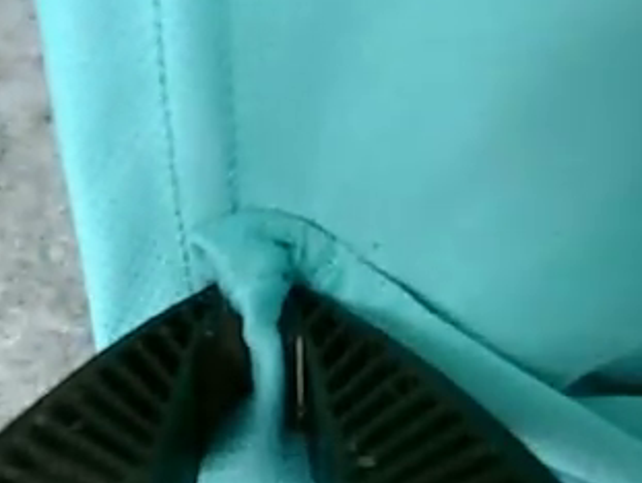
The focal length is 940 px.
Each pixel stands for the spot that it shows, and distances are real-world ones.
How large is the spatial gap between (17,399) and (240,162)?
48 mm

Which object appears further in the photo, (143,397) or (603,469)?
(603,469)

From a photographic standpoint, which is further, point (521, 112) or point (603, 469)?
point (603, 469)

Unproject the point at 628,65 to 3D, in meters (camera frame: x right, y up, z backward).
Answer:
(0.036, 0.020, -0.108)

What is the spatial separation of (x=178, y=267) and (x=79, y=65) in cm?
2.9

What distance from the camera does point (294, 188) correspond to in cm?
11.5

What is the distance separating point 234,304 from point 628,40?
0.187 ft

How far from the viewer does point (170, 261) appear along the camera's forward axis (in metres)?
0.118

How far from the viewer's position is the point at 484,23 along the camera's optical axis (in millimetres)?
105

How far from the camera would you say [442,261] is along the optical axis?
12.1 cm

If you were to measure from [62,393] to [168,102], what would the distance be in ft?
0.111

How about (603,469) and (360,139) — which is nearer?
(360,139)

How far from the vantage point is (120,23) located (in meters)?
0.101

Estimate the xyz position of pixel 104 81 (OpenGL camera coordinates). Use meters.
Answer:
(-0.024, 0.018, -0.104)

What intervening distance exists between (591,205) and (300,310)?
0.126 ft

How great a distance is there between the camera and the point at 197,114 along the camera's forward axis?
0.107 metres

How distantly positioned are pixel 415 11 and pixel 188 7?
0.083 feet

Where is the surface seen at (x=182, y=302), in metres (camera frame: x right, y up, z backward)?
(-0.017, -0.007, -0.117)

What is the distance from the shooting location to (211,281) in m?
0.120

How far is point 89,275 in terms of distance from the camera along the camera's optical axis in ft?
0.390

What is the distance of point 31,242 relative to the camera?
11.8 cm
